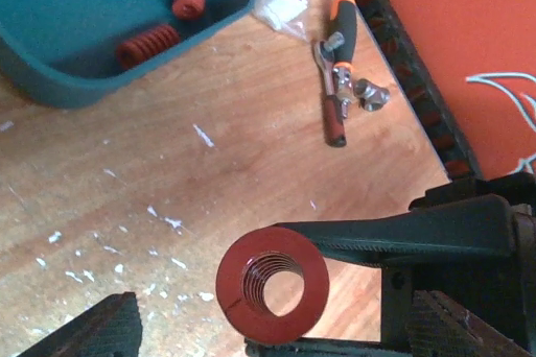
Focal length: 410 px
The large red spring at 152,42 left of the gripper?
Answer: yes
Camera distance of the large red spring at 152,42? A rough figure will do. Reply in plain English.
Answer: Depth: 34 centimeters.
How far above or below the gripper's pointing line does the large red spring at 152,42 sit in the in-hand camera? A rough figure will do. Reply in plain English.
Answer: Jog 2 centimeters up.
